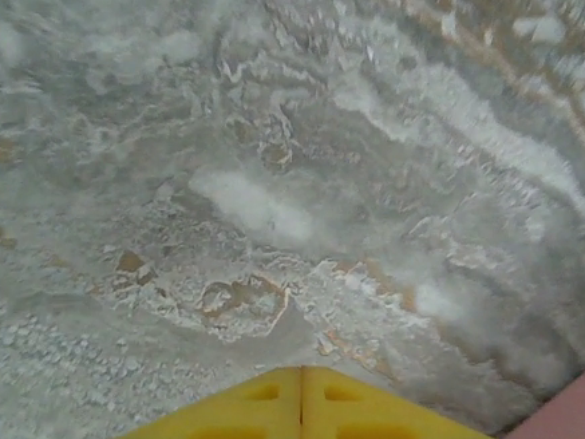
**Question:** What distance separates the point at (463, 289) from the camera in inches? Roughly is fine.
**Answer:** 6in

**Question:** Who's farther from the camera here, the point at (474, 186) or the point at (94, 24)?
**Answer:** the point at (474, 186)

**Question:** Would you say the point at (348, 362) lies more than 7.3in from where the camera is?
**Answer:** nope

**Question:** what is distance of the point at (32, 296) to the camera
Answer in inches. Roughly is fine.
**Answer:** 5in

**Question:** What's the depth to the point at (240, 20) in inches? Roughly is fine.
**Answer:** 5in

**Question:** how far away is the point at (240, 20) from the point at (463, 289)
Answer in inches. Roughly is fine.
**Answer:** 4in

